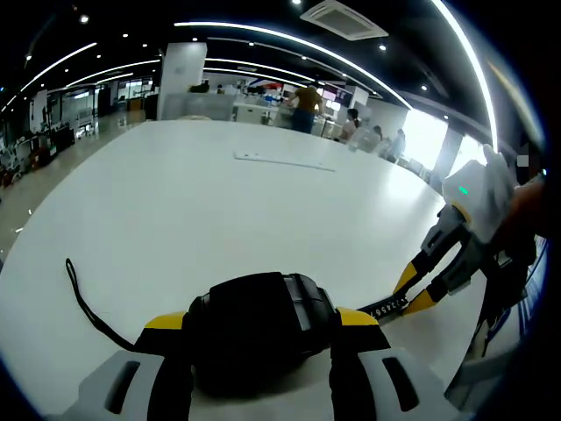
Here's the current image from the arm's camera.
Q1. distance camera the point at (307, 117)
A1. Approximately 2.57m

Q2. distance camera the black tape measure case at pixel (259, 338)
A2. Approximately 0.07m

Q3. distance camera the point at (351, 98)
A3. Approximately 2.91m

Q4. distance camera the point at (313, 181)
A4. Approximately 0.42m

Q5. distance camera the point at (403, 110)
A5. Approximately 3.74m

